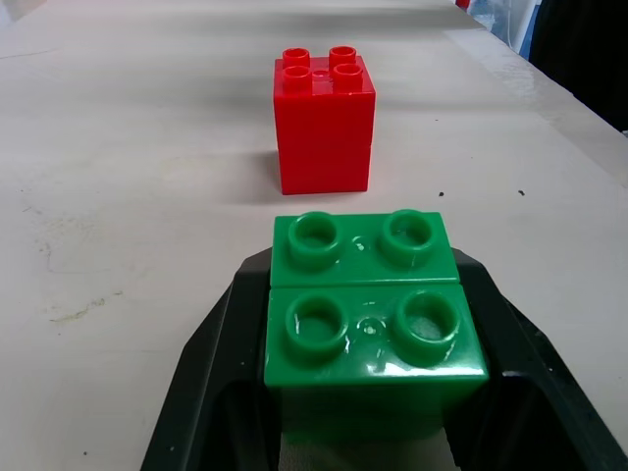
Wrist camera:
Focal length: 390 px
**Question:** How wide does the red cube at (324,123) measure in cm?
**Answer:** 3.0 centimetres

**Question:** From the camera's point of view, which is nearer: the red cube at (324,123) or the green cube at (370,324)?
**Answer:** The green cube

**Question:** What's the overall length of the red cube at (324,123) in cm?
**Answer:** 4.8 centimetres

